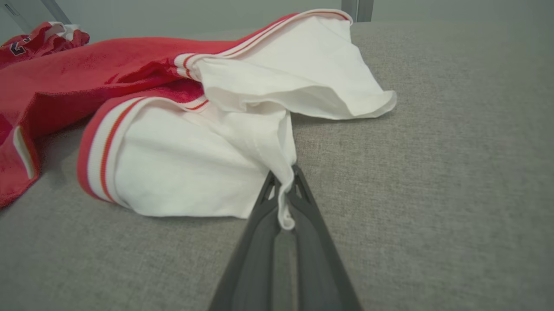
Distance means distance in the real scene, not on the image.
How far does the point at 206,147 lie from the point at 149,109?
42 millimetres

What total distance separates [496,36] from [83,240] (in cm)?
36.7

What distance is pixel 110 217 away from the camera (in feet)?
0.405

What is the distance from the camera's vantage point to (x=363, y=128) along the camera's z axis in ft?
0.433

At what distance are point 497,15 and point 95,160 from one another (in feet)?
2.356

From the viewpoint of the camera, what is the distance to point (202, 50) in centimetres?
16.5

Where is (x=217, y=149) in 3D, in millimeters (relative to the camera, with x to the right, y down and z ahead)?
(-30, -3, 110)

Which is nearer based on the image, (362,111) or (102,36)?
(362,111)

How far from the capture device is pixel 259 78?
13.1 cm

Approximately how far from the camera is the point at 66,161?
16.3cm

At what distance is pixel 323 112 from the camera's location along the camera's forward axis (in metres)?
0.137

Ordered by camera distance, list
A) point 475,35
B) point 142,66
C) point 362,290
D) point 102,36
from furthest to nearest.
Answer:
point 102,36 → point 475,35 → point 142,66 → point 362,290

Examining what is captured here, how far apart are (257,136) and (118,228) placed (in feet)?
0.314

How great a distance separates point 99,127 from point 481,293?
18.7 cm

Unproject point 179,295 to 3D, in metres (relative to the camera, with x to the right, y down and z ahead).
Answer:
(-0.043, 0.062, 0.093)

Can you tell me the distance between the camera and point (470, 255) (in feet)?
0.272

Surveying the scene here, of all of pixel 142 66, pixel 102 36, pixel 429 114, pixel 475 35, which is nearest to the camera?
pixel 429 114

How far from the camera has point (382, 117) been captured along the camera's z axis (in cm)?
13.6

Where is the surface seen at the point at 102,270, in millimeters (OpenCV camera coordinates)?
(-89, 59, 106)

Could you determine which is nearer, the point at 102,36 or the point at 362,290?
the point at 362,290

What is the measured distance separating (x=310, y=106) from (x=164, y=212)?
102 mm

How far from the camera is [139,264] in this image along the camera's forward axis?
10.4 centimetres

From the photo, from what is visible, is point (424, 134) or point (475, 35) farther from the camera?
point (475, 35)
